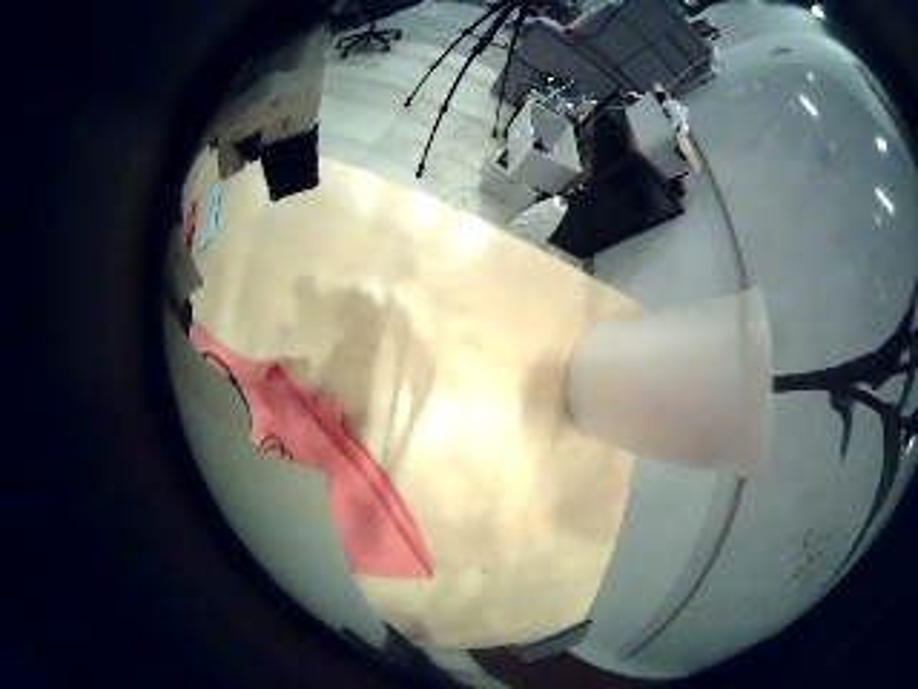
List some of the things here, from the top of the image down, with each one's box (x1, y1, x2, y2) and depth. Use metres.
1. white box: [625, 95, 691, 178], 0.604 m
2. white box: [508, 100, 582, 192], 1.062 m
3. white plastic cup: [568, 287, 772, 474], 0.138 m

